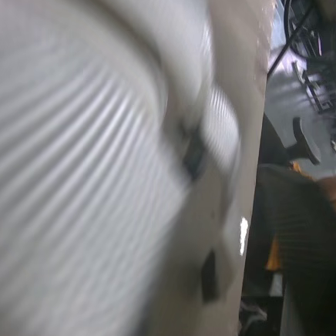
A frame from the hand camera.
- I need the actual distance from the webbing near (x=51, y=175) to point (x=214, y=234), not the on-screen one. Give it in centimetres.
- 9.6 centimetres or so.
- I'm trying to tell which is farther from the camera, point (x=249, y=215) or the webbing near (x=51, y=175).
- Point (x=249, y=215) is more distant.
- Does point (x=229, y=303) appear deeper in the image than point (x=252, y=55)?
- no
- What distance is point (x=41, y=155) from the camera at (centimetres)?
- The camera is 10.0 centimetres from point (x=41, y=155).
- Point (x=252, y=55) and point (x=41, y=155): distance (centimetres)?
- Somewhere around 24.3 centimetres.
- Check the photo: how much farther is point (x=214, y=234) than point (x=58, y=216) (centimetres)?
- 6.7 centimetres more distance.
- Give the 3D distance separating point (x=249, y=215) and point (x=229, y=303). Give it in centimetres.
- About 6.3 centimetres, straight-line.
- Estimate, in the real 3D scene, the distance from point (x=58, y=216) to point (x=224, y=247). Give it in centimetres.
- My estimate is 10.2 centimetres.
